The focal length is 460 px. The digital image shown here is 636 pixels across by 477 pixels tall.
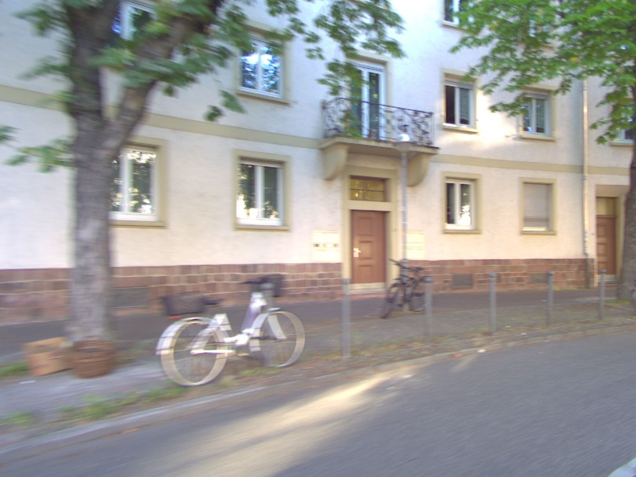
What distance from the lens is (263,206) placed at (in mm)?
11741

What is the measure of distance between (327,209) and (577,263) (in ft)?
29.7

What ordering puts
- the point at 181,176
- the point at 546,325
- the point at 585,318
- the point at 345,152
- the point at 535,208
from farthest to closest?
1. the point at 535,208
2. the point at 345,152
3. the point at 181,176
4. the point at 585,318
5. the point at 546,325

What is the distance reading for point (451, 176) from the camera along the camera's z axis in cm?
1376

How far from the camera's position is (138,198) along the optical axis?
1003 cm

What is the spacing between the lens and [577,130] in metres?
15.1

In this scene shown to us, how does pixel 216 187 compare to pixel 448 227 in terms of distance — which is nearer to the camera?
pixel 216 187

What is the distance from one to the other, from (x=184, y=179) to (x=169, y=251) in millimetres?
1535

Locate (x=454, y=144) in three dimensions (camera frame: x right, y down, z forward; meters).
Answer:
(4.13, -2.71, 13.68)

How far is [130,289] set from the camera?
9.33 meters

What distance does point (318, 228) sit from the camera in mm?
11739

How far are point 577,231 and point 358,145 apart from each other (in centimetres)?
865

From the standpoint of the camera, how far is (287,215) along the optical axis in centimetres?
1131

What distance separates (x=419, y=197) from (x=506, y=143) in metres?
3.72

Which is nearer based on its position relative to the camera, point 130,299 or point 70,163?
point 70,163

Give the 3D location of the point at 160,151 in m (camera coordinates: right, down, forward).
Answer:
(-3.29, -1.75, 9.74)

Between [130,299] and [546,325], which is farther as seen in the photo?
[130,299]

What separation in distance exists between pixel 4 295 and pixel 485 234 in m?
12.1

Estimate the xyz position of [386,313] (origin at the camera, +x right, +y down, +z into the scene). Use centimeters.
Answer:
(135, 141, 895)

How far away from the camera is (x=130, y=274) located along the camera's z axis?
9276 mm

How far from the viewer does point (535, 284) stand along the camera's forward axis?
14.5 m

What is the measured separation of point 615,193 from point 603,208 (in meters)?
1.07

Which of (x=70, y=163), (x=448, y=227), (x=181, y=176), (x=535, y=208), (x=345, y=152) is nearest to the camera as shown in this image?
(x=70, y=163)
